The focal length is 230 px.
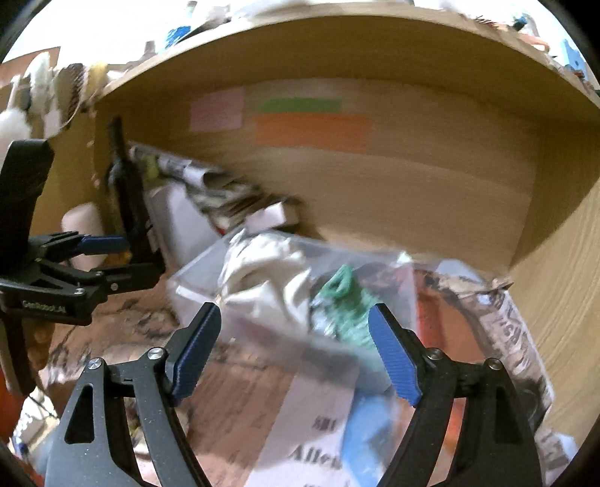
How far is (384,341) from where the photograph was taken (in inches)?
3.70

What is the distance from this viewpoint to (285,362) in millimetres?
215

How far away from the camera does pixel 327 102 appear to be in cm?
32.2

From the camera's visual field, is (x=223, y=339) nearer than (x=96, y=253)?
No

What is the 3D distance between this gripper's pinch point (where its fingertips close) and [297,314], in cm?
10.9

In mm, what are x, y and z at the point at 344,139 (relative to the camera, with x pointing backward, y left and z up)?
(-343, -82, 178)

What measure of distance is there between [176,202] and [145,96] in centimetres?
26.0

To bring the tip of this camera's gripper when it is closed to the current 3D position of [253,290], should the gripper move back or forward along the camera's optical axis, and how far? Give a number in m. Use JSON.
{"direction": "forward", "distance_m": 0.099}

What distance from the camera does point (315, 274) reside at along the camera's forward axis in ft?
1.22

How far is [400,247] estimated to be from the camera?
1.255 feet

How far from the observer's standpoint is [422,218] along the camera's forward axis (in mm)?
345

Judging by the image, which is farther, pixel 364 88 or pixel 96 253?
pixel 364 88

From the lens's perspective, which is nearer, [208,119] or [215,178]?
[215,178]

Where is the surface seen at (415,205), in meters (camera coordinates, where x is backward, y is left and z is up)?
(-0.342, -0.200, 0.070)

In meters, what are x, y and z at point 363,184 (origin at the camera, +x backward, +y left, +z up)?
(-0.365, -0.116, 0.105)

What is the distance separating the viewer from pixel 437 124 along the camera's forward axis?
269 mm

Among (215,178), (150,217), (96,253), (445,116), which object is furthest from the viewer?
(215,178)

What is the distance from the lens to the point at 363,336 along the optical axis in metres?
0.20

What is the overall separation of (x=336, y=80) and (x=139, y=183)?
36.1 centimetres

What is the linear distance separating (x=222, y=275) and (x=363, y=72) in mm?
333

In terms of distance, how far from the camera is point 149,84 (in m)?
0.25

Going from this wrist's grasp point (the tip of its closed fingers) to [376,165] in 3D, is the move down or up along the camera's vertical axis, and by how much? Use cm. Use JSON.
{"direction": "up", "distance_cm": 17.1}

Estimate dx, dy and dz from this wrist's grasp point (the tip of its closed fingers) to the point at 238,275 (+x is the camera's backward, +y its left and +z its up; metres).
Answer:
(-0.098, 0.057, 0.009)

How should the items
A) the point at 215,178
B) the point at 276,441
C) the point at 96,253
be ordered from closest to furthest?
the point at 276,441 → the point at 96,253 → the point at 215,178

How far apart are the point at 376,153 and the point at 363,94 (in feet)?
0.33

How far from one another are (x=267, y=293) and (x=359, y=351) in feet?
0.35

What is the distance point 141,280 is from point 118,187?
257 millimetres
